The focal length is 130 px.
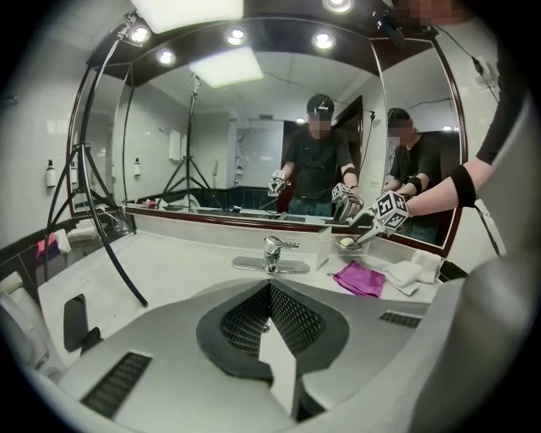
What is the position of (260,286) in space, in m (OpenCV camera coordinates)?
(-0.006, 0.060, 0.097)

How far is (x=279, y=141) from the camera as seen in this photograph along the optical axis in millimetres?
2214

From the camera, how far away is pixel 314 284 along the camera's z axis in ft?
1.14

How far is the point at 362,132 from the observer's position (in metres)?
0.86

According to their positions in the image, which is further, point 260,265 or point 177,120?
point 177,120

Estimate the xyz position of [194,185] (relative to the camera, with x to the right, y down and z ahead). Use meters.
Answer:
(-1.178, -0.459, 1.881)

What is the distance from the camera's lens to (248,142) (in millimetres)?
2235

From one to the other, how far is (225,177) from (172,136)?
36.54 inches

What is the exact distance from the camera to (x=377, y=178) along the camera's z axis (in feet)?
2.41

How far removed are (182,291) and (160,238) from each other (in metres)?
0.39

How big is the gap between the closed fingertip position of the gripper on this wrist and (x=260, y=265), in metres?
0.33

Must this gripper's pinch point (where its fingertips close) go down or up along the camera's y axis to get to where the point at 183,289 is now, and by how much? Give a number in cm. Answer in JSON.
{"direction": "down", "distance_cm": 15.6}

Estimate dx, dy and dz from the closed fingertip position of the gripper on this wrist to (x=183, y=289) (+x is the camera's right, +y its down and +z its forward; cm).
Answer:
(-24.0, 15.6, 17.2)

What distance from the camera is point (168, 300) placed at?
23.6cm

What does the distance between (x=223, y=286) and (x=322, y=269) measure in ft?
1.10

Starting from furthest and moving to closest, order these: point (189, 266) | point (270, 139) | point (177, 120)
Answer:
point (270, 139) → point (177, 120) → point (189, 266)

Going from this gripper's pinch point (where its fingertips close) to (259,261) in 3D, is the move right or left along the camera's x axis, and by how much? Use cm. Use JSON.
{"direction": "left", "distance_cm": 3.8}

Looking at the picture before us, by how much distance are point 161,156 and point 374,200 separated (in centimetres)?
212.1

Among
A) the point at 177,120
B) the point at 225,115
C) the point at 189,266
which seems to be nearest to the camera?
the point at 189,266

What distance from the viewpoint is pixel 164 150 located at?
1.17m

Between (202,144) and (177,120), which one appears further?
(202,144)

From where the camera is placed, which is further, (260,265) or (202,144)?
(202,144)

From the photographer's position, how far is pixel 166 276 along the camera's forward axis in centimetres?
31.2

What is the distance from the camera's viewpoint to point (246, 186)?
2.54 m

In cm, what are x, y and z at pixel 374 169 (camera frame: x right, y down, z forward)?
(80.0, -33.0, 75.4)

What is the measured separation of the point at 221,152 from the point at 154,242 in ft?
5.54

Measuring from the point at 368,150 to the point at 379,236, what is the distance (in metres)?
0.78
